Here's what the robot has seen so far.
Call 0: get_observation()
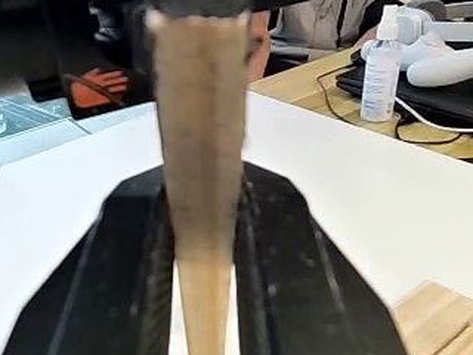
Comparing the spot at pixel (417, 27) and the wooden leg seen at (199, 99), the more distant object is the spot at pixel (417, 27).
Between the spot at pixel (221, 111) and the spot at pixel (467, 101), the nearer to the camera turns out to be the spot at pixel (221, 111).
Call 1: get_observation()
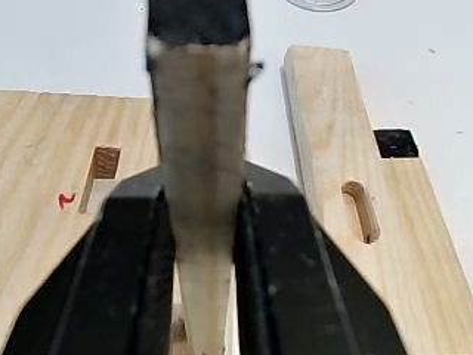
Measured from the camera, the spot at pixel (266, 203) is eight centimetres away.
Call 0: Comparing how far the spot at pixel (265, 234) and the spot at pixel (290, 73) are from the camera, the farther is the spot at pixel (290, 73).
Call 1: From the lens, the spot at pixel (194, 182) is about seven centimetres away.
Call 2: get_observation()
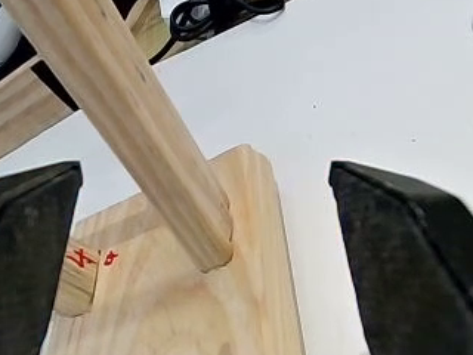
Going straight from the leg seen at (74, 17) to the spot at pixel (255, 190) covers fourteen centimetres.
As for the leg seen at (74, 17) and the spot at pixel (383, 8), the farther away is the spot at pixel (383, 8).
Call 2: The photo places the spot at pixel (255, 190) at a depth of twenty-four centimetres.
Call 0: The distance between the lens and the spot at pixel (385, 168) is forty-seven centimetres.
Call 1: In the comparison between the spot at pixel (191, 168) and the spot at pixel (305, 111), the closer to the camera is the spot at pixel (191, 168).
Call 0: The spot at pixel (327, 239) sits seven centimetres from the camera.
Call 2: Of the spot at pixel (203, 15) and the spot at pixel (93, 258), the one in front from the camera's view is the spot at pixel (93, 258).
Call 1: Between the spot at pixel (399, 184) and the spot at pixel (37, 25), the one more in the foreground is the spot at pixel (399, 184).
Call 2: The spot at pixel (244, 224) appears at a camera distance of twenty-two centimetres.
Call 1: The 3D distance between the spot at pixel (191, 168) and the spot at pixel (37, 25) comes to twenty-seven centimetres.
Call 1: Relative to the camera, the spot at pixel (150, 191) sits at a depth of eight centimetres.
